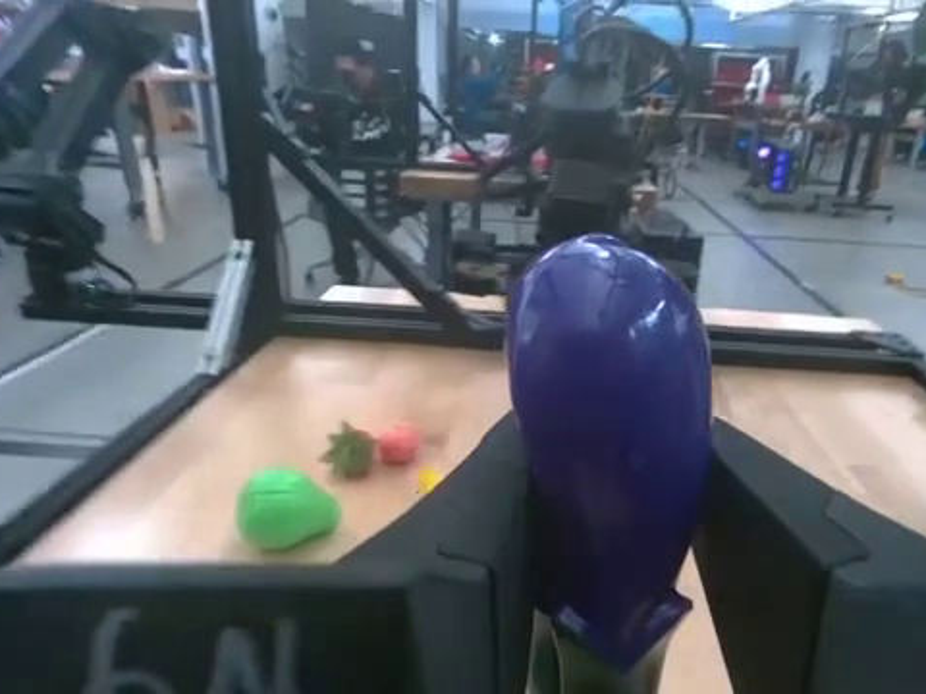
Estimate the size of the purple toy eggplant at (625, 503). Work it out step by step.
Real size ≈ 5.8 cm
Opposite edges: (594, 235), (643, 656)
Apparent size = √((643 - 594)² + (656 - 235)²) = 424 px
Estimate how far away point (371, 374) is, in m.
0.637
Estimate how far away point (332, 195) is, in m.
0.654
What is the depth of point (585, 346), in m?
0.078
